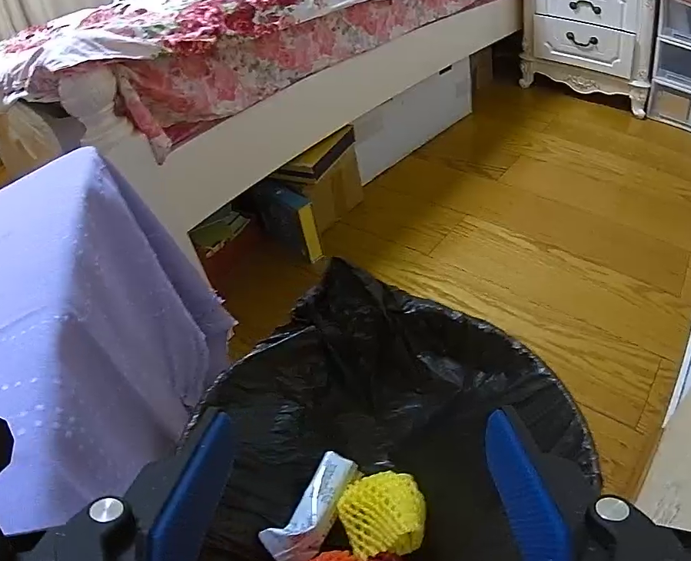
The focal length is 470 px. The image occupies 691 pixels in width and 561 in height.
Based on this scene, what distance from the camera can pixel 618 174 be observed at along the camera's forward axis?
1230 millimetres

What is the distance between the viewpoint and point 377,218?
1.213 metres

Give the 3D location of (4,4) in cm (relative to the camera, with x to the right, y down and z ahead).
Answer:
(-199.6, -162.5, 186.1)

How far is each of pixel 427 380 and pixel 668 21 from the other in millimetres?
1702

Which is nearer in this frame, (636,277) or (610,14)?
(636,277)

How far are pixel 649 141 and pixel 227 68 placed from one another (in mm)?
1384

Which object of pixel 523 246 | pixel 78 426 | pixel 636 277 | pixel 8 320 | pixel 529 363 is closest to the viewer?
pixel 78 426

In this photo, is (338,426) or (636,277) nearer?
(338,426)

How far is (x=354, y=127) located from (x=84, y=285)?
1010 mm

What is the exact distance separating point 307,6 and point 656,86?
1.349 meters

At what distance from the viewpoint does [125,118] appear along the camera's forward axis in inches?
26.00

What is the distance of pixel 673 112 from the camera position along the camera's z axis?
1.380 m

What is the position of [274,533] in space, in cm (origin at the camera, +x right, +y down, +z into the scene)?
(-5.2, 18.0, 30.2)

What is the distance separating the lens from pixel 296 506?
13.08 inches

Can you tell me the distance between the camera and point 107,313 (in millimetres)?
279

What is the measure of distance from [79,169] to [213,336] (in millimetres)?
274

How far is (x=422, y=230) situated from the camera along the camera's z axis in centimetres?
115.5

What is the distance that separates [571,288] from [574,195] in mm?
366

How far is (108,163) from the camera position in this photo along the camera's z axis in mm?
397

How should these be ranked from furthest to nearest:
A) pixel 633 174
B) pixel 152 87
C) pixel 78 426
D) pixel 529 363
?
pixel 633 174 → pixel 152 87 → pixel 529 363 → pixel 78 426

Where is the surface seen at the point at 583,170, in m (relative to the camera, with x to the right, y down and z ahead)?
(0.705, -0.333, 1.263)

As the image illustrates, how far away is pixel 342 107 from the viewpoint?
107.4 cm

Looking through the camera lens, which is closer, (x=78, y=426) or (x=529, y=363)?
(x=78, y=426)
